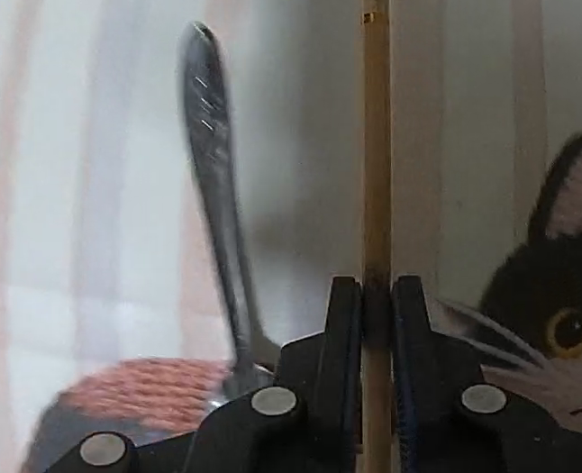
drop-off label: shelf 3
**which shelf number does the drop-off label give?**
the label says shelf 3.

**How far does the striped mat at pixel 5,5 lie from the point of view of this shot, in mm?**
around 180 millimeters

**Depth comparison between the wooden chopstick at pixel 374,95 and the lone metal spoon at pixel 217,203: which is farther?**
the lone metal spoon

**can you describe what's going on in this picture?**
a dark gripper is reaching in from the bottom over a pale striped surface with a cartoon-style cat printed on the right. there's a long thin brown stick between its fingers, and a metal utensil lies off to the left.

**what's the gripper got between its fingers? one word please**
stick

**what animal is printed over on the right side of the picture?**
it's a dark cat with whiskers and a yellowish eye.

